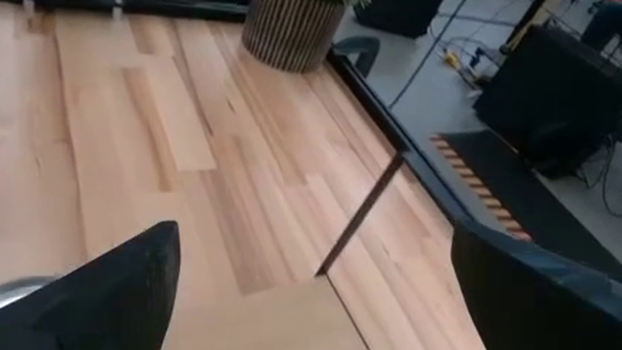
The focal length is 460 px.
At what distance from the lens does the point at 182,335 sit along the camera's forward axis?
29.8 cm

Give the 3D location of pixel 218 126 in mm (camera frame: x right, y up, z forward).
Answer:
(-107, 56, 528)

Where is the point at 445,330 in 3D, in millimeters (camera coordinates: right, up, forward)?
(122, -142, 438)

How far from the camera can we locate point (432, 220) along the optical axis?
1.786 ft

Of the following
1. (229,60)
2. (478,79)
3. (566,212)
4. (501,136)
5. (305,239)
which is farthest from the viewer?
(478,79)

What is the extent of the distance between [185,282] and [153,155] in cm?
14.9

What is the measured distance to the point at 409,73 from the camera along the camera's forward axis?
287.1 cm

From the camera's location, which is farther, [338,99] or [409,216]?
[338,99]

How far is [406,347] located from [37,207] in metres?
0.33

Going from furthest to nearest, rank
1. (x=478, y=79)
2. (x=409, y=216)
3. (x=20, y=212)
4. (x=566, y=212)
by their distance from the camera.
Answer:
(x=478, y=79) → (x=566, y=212) → (x=409, y=216) → (x=20, y=212)

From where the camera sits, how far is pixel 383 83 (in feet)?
8.71

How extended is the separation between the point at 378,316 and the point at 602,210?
2504 mm

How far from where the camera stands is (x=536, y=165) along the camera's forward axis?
2524 mm

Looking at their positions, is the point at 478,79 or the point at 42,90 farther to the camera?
the point at 478,79

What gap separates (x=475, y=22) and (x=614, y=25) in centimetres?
116.2

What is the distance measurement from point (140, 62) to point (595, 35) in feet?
10.29

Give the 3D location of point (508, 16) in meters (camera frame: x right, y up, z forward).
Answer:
(1.680, 1.359, 4.036)

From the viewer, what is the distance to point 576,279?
0.08m

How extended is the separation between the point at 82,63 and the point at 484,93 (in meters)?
2.56

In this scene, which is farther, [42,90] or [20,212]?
[42,90]

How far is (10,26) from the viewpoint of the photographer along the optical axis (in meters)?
0.52

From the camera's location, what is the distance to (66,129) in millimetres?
441

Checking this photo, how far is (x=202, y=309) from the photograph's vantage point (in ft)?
1.04
